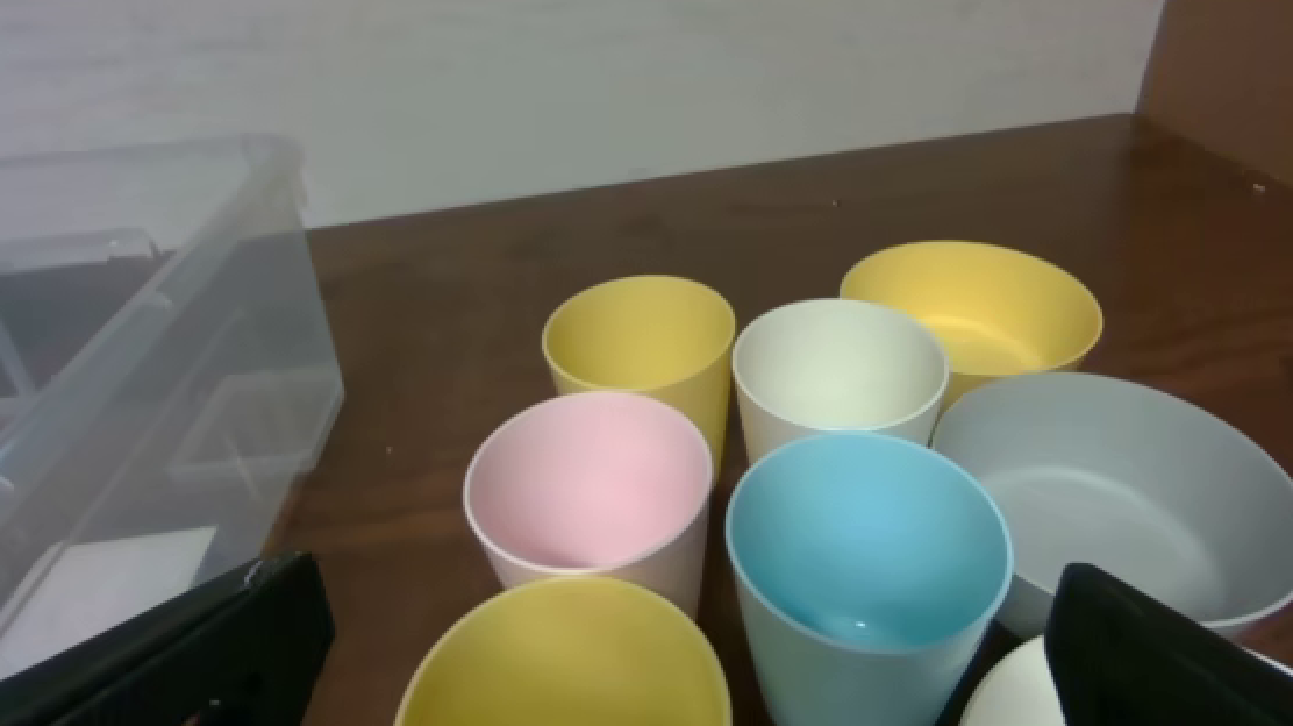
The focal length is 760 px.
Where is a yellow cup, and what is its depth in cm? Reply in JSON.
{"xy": [573, 675], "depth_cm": 21.1}
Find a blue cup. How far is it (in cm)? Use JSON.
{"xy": [866, 534], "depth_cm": 25.2}
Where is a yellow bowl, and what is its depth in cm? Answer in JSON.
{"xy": [640, 336], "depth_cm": 33.4}
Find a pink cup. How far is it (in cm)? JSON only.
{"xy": [594, 471], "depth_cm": 27.5}
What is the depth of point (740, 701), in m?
0.254
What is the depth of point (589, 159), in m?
0.602
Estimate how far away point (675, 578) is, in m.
0.221
